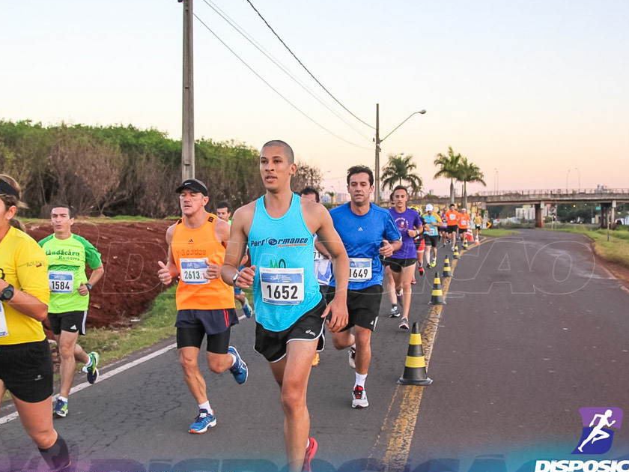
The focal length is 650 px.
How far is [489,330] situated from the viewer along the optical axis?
10414 millimetres

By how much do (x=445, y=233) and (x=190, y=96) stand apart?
19169 mm

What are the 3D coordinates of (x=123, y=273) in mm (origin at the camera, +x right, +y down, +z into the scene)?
(-4892, 952, 16649)

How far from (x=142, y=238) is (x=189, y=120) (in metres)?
10.6

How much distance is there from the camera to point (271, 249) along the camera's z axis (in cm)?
449

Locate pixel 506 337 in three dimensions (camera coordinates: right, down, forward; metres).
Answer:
(2.84, 1.50, 9.77)

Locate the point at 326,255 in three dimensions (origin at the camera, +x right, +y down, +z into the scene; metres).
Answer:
(0.14, 0.22, 7.34)

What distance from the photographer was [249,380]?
7.20m

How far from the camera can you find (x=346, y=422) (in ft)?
18.6

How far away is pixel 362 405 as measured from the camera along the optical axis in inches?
240

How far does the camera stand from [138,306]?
47.4 feet

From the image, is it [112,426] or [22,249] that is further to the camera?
[112,426]

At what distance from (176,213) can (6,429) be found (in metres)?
43.8

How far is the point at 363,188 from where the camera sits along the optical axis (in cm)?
691

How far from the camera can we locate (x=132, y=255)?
18826mm

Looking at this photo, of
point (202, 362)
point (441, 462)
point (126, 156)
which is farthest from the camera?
point (126, 156)

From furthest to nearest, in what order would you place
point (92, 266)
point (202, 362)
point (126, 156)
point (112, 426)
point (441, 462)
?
1. point (126, 156)
2. point (202, 362)
3. point (92, 266)
4. point (112, 426)
5. point (441, 462)

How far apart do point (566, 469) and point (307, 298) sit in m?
2.18

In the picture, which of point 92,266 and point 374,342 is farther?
point 374,342

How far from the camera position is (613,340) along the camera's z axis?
9.46 metres

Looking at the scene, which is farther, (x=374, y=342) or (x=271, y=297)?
(x=374, y=342)

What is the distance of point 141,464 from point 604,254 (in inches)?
1148

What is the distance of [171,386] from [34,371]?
10.4 feet
